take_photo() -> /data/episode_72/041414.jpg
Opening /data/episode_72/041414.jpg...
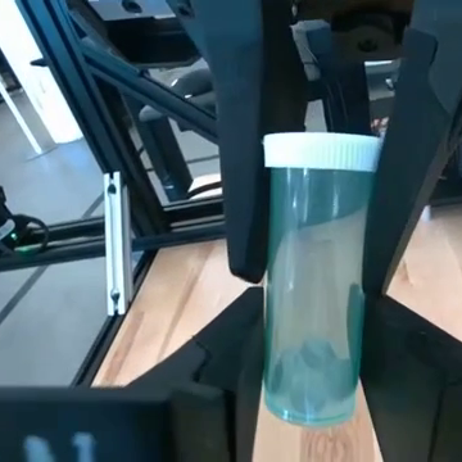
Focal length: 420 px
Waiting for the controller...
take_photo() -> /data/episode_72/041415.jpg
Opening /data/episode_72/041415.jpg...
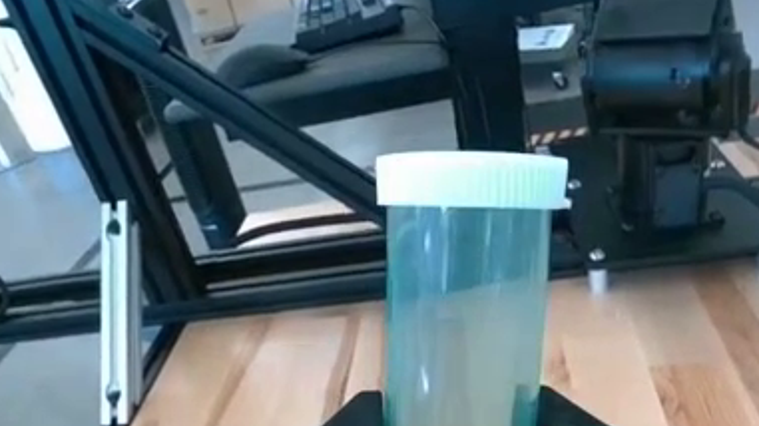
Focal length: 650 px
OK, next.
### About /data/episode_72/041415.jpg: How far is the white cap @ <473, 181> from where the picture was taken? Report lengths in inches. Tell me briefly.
The depth is 3.1 in.

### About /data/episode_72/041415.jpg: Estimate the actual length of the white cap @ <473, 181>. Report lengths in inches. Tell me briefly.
close to 1.0 in

